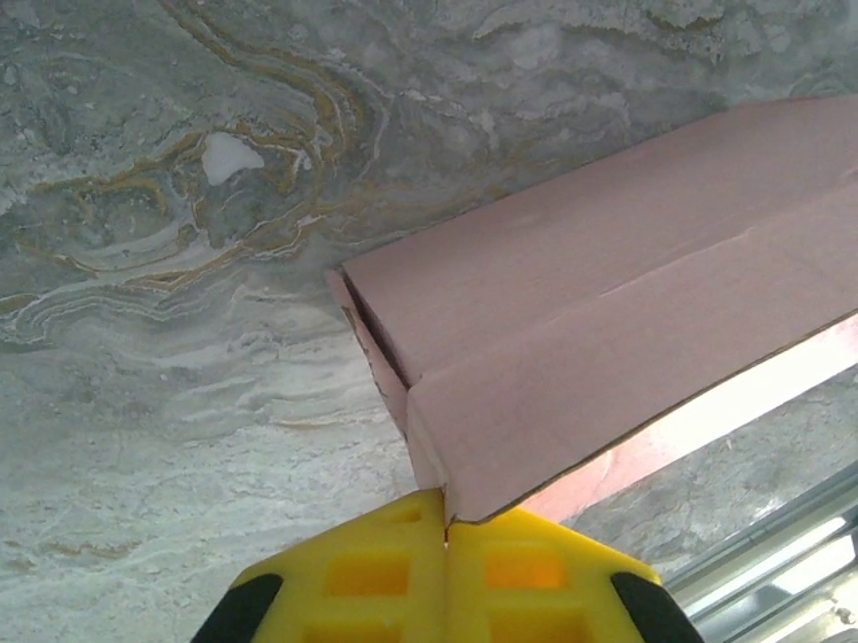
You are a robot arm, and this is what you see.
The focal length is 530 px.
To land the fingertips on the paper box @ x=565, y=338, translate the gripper 26 mm to the right, 19 mm up and 33 mm forward.
